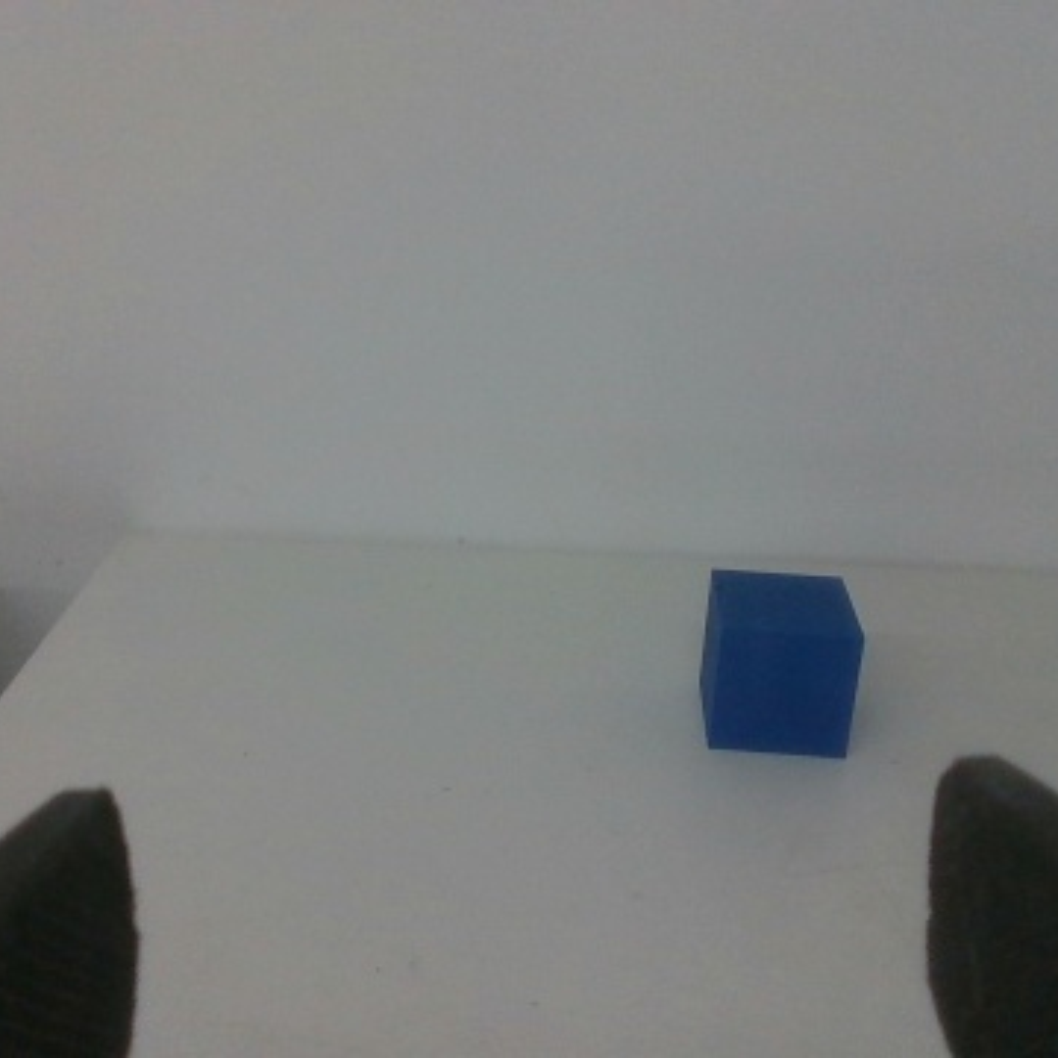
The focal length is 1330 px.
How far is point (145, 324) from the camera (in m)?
0.632
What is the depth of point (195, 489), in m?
0.667
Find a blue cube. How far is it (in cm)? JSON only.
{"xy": [780, 671], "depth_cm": 48.4}
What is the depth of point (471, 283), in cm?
61.4
